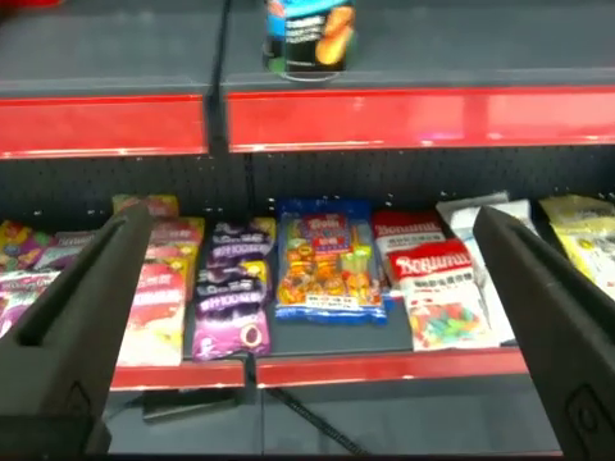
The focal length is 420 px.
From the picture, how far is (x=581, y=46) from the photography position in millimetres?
332

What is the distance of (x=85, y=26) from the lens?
1.157ft

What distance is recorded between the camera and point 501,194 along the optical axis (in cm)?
78.7

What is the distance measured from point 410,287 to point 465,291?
0.263 ft

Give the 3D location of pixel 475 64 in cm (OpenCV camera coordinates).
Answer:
(11.7, -11.6, 30.4)

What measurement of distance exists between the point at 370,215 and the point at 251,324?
30.3 cm

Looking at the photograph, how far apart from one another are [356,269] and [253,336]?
0.617ft

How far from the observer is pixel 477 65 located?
302 millimetres

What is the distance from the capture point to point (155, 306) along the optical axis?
59.2 cm

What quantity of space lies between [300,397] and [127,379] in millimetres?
458

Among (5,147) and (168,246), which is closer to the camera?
(5,147)

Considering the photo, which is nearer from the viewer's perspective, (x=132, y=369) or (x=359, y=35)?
(x=359, y=35)

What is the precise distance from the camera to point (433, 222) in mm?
745

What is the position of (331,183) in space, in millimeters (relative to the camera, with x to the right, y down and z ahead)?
(38, -79, 729)

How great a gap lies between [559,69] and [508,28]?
0.275 ft

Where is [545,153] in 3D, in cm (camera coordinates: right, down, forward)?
(39.9, -13.0, 73.5)

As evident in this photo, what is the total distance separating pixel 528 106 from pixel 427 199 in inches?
19.21

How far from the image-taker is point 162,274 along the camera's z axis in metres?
0.620

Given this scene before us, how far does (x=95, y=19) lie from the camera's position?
0.363 m

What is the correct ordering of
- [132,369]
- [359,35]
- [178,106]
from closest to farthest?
1. [178,106]
2. [359,35]
3. [132,369]

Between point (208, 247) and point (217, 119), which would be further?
point (208, 247)

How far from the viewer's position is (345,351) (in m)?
0.587

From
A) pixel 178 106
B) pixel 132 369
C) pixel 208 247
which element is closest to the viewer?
pixel 178 106
